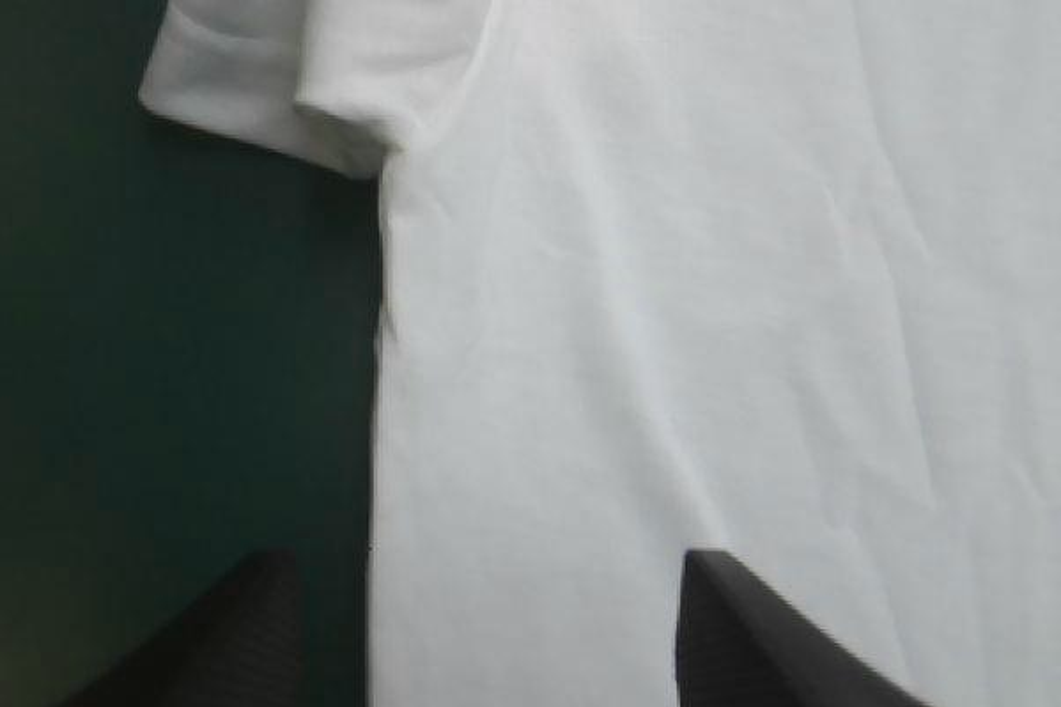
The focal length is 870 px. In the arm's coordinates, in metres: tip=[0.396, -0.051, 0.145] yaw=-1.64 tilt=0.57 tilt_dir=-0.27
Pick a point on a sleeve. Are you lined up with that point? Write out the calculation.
Sleeve: pixel (330, 84)
Where the gripper would land: (455, 591)
Offset right in the picture ≈ -0.026 m
Offset up in the picture ≈ 0.106 m
Picture right, in the arm's axes = (cos(yaw), sin(yaw)) = (cos(-1.64), sin(-1.64)) = (-0.069, -0.998)
Picture up, in the arm's axes = (-sin(yaw), cos(yaw)) = (0.998, -0.069)
Move = offset right · picture right + offset up · picture up = -0.026 · (-0.069, -0.998) + 0.106 · (0.998, -0.069) = (0.108, 0.019) m
Target = tip + move = (0.396, -0.051) + (0.108, 0.019) = (0.504, -0.032) m
Length of the move = √(0.108² + 0.019²) = 0.110 m
Lined up (within 0.02 m)? 0.110 ≥ 0.02, so no
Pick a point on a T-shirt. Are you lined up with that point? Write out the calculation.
T-shirt: pixel (725, 252)
Where the gripper would land: (455, 591)
Offset right in the picture ≈ 0.066 m
Offset up in the picture ≈ 0.077 m
Picture right, in the arm's axes = (cos(yaw), sin(yaw)) = (cos(-1.64), sin(-1.64)) = (-0.069, -0.998)
Picture up, in the arm's axes = (-sin(yaw), cos(yaw)) = (0.998, -0.069)
Move = offset right · picture right + offset up · picture up = 0.066 · (-0.069, -0.998) + 0.077 · (0.998, -0.069) = (0.072, -0.071) m
Target = tip + move = (0.396, -0.051) + (0.072, -0.071) = (0.468, -0.122) m
Length of the move = √(0.072² + (-0.071)²) = 0.101 m
Lined up (within 0.02 m)? 0.101 ≥ 0.02, so no
